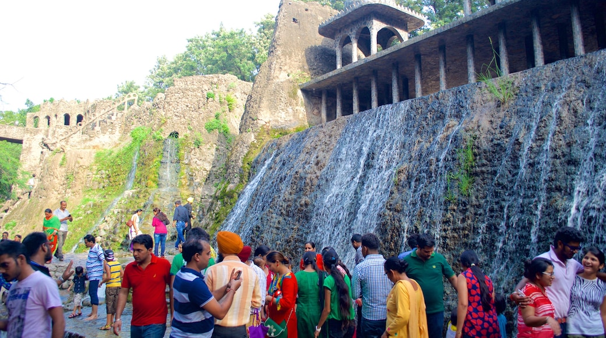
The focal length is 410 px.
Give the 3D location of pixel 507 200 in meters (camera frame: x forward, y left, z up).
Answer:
(6.48, -3.25, -0.51)

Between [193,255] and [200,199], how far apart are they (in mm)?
15607

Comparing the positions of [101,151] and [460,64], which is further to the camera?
[101,151]

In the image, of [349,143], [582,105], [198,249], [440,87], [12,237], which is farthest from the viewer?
[12,237]

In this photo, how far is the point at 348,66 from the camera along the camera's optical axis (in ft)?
50.6

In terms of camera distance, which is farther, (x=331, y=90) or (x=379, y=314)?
(x=331, y=90)

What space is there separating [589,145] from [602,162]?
41 cm

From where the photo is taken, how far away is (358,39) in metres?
19.4

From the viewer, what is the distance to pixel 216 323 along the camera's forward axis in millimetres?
3328

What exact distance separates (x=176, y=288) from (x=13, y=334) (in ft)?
3.56

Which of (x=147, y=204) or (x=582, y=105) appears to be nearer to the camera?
(x=582, y=105)

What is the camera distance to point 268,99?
1728cm

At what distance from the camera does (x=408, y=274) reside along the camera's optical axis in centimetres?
408

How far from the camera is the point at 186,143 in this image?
20.1 m

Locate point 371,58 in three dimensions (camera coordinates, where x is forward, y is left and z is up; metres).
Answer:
(14.46, -2.43, 3.92)

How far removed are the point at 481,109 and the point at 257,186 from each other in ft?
24.4

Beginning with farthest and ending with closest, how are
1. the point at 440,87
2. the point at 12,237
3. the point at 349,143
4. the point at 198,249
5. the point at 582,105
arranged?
1. the point at 12,237
2. the point at 440,87
3. the point at 349,143
4. the point at 582,105
5. the point at 198,249

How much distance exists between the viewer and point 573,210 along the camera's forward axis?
5699 mm

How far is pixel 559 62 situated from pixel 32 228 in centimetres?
2268

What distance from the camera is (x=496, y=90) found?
802 centimetres

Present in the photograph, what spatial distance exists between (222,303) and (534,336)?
2.41m

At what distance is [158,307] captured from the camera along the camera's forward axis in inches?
145

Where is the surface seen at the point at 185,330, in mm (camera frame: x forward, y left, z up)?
(3080, 892, -1219)
